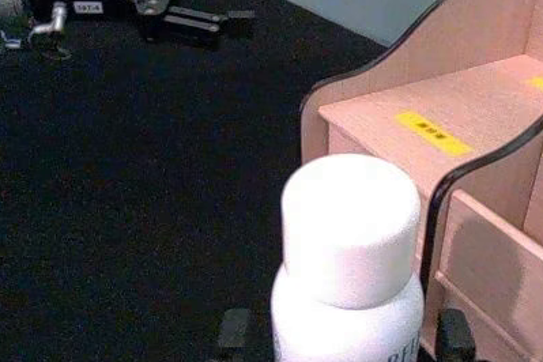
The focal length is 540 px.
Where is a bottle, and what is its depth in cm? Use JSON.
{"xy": [347, 293], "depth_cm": 13.9}
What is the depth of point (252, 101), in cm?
50.8
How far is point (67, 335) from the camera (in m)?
0.273
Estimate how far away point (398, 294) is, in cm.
14.4
